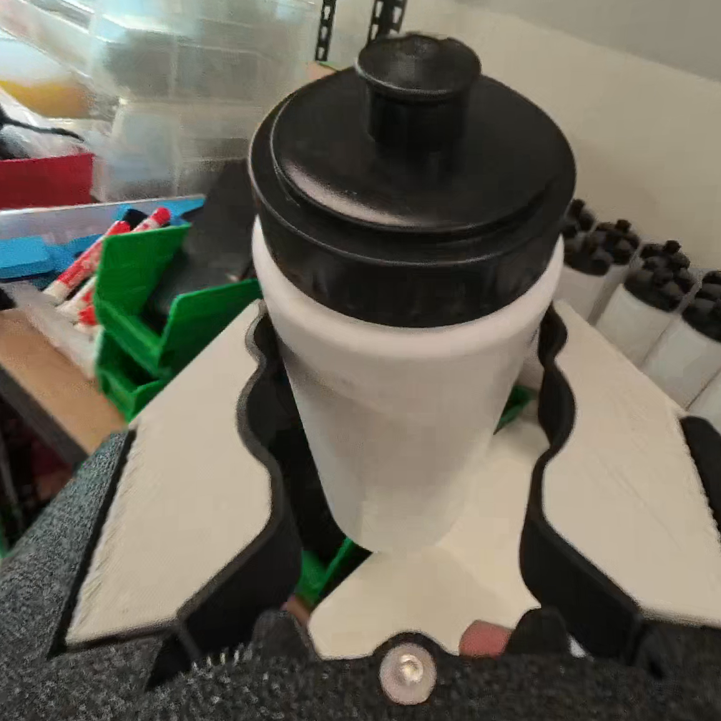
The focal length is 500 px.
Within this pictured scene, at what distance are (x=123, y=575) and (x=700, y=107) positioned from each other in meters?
0.825

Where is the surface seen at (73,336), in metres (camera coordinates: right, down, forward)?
(-0.273, -0.024, 0.527)

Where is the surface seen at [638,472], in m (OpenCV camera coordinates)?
(0.045, 0.018, 0.076)

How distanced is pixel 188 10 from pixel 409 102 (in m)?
0.839

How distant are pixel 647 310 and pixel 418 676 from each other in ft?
1.934

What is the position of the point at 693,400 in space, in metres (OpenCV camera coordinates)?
(0.402, 0.048, 0.560)

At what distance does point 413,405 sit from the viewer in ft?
0.373

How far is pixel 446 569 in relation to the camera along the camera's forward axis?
0.369m

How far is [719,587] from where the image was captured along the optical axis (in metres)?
0.060

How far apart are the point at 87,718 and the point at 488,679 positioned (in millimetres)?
41

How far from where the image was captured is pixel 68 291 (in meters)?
0.572

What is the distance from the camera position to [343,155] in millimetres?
90

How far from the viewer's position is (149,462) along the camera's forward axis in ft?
0.282

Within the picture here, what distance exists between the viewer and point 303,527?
39.5 centimetres

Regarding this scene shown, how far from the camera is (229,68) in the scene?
32.86 inches

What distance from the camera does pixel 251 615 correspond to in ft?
0.235
